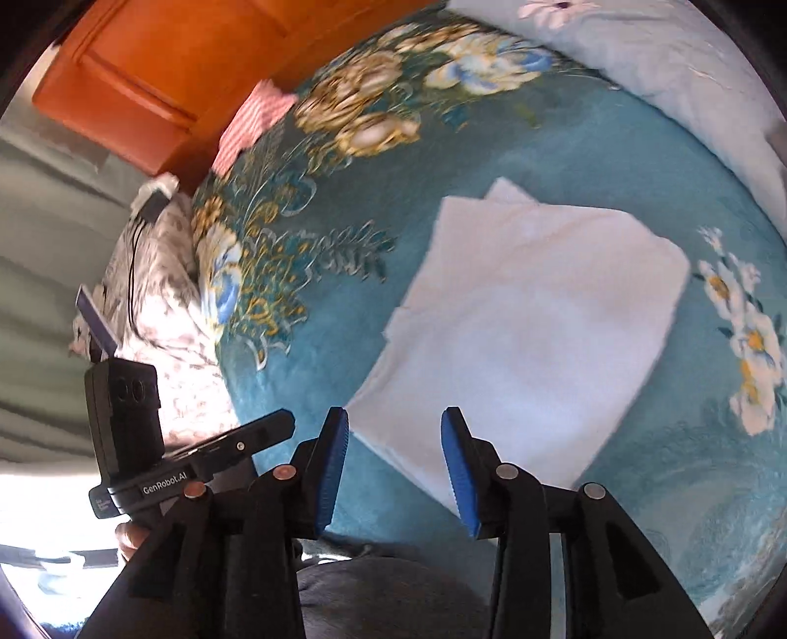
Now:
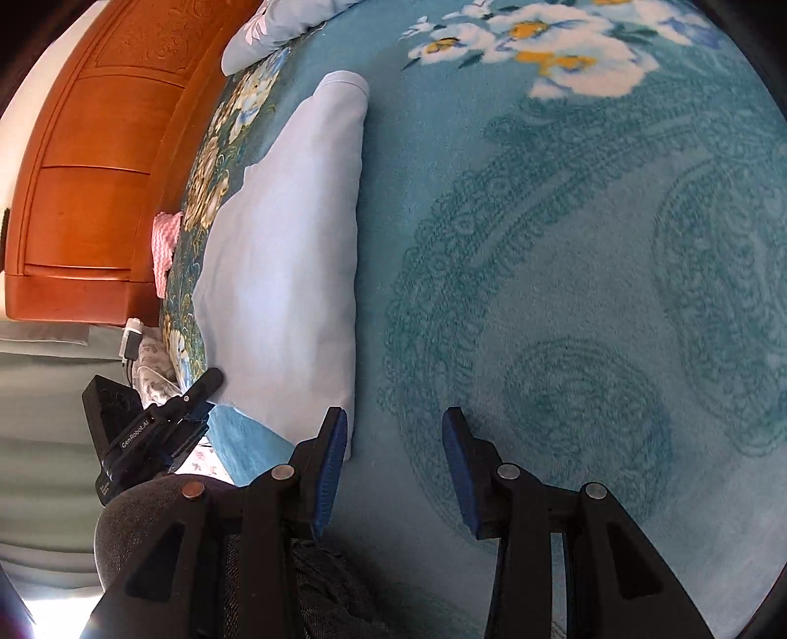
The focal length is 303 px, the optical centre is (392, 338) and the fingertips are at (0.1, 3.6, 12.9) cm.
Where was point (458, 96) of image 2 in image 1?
[709, 356]
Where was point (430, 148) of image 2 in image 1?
[682, 382]
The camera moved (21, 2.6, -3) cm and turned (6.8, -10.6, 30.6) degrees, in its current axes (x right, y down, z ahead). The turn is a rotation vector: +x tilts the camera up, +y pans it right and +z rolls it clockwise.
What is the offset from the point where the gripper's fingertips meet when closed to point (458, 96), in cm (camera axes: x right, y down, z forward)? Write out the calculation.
Same point in image 1: (709, 356)
Lens distortion: too large to triangulate
Depth by eye ≈ 12.3 cm
Right of the camera ≈ 3.6 cm
Down from the camera ≈ -13.2 cm
From the fingertips = (right, down, depth) - fingertips = (3.6, -13.2, 12.3) - (0.1, 3.6, 12.9) = (3.5, -16.8, -0.6) cm
If I closed now, would that point be between the fingertips? no
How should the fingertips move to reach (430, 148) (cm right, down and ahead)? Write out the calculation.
Same point in image 1: (682, 382)
Lens distortion: too large to triangulate
Depth by eye ≈ 13.5 cm
Right of the camera ≈ 2.0 cm
Down from the camera ≈ -10.0 cm
From the fingertips = (right, down, depth) - fingertips = (2.0, -10.0, 13.5) - (0.1, 3.6, 12.9) = (1.9, -13.6, 0.6) cm
If I closed now, would that point be between the fingertips? no
